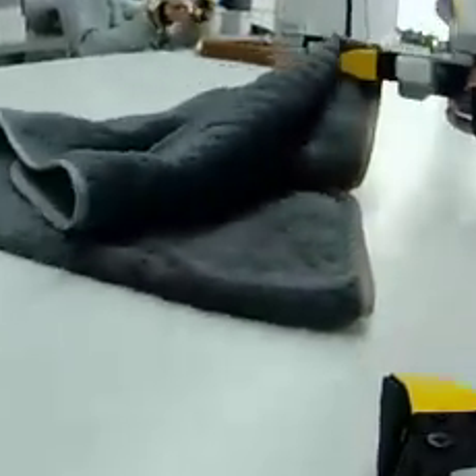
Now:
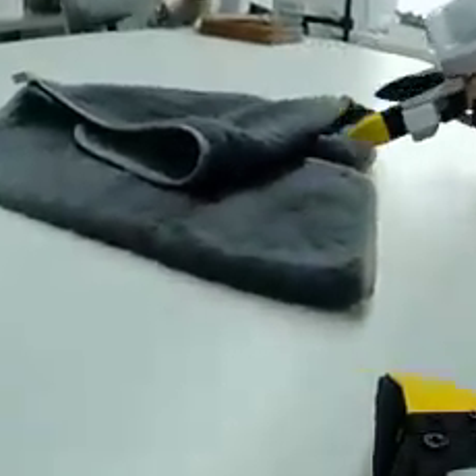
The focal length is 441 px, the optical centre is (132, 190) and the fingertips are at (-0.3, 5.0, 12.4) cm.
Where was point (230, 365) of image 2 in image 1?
[226, 388]
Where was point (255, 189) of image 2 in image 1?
[245, 213]
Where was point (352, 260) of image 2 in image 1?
[351, 279]
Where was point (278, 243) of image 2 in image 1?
[272, 266]
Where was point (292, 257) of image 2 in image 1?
[289, 280]
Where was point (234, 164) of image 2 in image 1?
[215, 189]
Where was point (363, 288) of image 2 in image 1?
[362, 306]
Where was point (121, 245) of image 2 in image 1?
[113, 281]
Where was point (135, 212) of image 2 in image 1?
[123, 244]
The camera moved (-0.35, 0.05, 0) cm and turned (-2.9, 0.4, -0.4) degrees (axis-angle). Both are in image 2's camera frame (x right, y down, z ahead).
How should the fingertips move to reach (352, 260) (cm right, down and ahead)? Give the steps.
In image 1: (351, 279)
Lens distortion: too large to triangulate
Depth ~ 20.0 cm
Right of the camera ~ 11.0 cm
Down from the camera ~ 3.5 cm
From the fingertips = (right, down, depth) - fingertips = (11.0, 3.5, 20.0) - (-0.3, 5.0, 12.4) = (11.3, -1.5, 7.6) cm
Between the fingers? no
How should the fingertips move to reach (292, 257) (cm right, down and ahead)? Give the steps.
In image 1: (289, 280)
Lens distortion: too large to triangulate
Depth ~ 20.9 cm
Right of the camera ~ 8.0 cm
Down from the camera ~ 3.4 cm
From the fingertips = (right, down, depth) - fingertips = (8.0, 3.4, 20.9) - (-0.3, 5.0, 12.4) = (8.3, -1.6, 8.5) cm
Between the fingers? no
